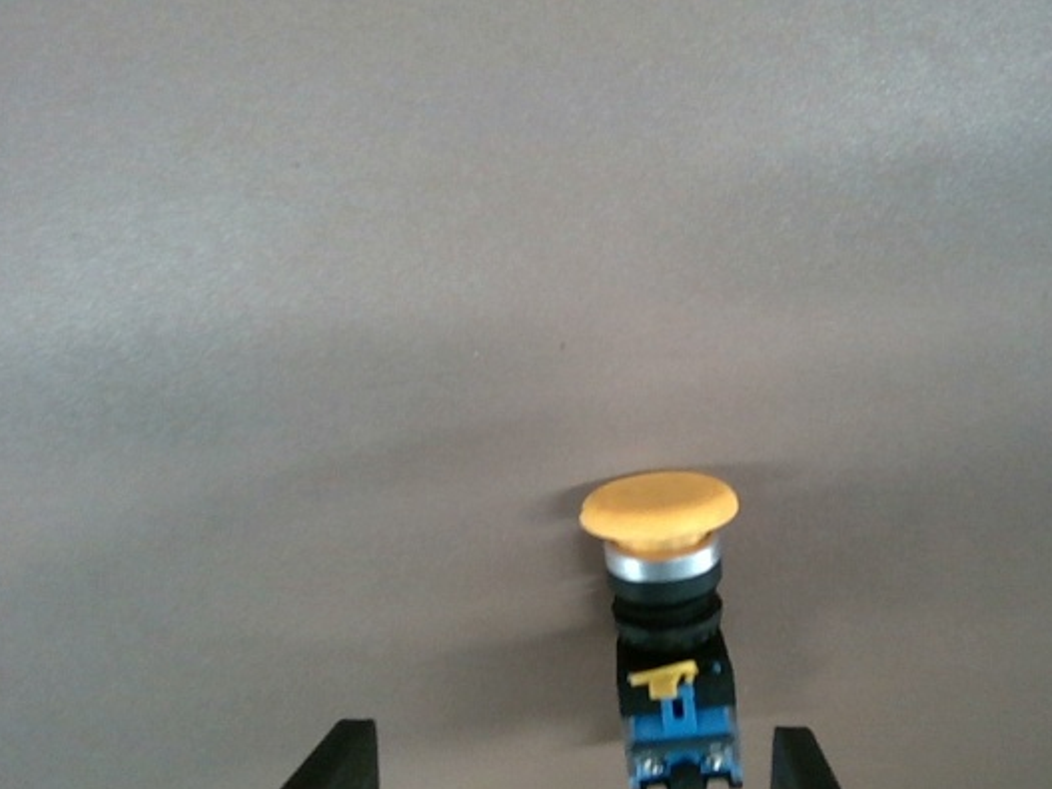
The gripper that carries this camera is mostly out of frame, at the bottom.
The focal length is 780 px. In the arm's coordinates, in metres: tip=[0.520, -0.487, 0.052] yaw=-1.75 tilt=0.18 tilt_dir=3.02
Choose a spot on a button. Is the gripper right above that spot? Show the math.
Button: at (665, 628)
Going straight down, the gripper lands at: (584, 647)
Error right in the picture ≈ 0.022 m
Error up in the picture ≈ 0.019 m
Picture right, in the arm's axes = (cos(yaw), sin(yaw)) = (cos(-1.75), sin(-1.75)) = (-0.178, -0.984)
Picture up, in the arm's axes = (-sin(yaw), cos(yaw)) = (0.984, -0.178)
Move = error right × picture right + error up × picture up = 0.022 × (-0.178, -0.984) + 0.019 × (0.984, -0.178) = (0.015, -0.025) m
Target = tip + move = (0.520, -0.487) + (0.015, -0.025) = (0.535, -0.512) m
Distance to move = √(0.015² + (-0.025)²) = 0.029 m
Lined up (within 0.02 m)? 0.029 ≥ 0.02, so no
